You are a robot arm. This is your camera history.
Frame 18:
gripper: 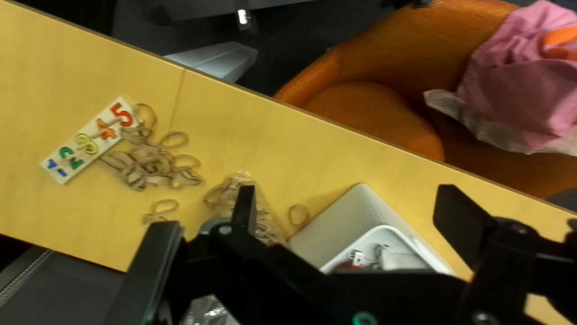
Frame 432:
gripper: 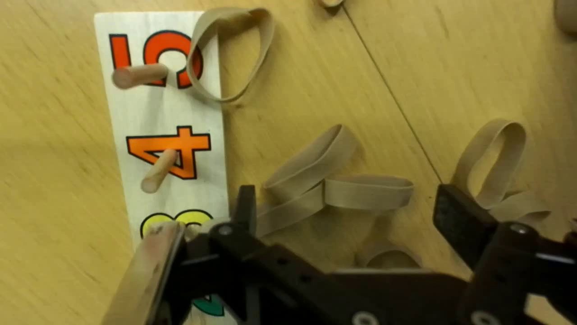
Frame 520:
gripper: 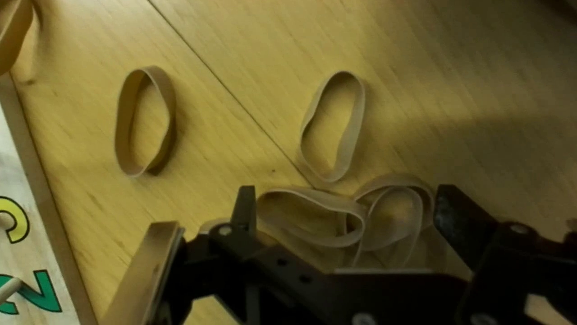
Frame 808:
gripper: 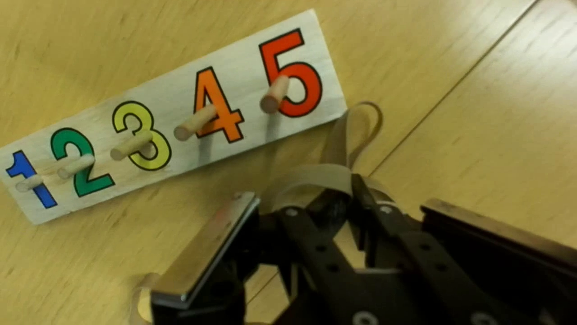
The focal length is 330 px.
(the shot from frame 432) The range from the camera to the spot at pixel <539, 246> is 10.5 centimetres.
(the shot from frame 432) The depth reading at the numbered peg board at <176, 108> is 16.1 centimetres.
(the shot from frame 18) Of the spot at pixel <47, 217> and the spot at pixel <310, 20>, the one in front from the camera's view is the spot at pixel <47, 217>.
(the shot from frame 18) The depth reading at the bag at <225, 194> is 57.5 centimetres.
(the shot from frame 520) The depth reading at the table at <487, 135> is 16.3 centimetres.
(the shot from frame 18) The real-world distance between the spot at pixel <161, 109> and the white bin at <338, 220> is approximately 35.1 centimetres.
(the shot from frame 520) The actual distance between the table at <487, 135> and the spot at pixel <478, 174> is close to 2.0 centimetres.
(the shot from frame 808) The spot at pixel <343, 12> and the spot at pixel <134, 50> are 11.3 centimetres apart.
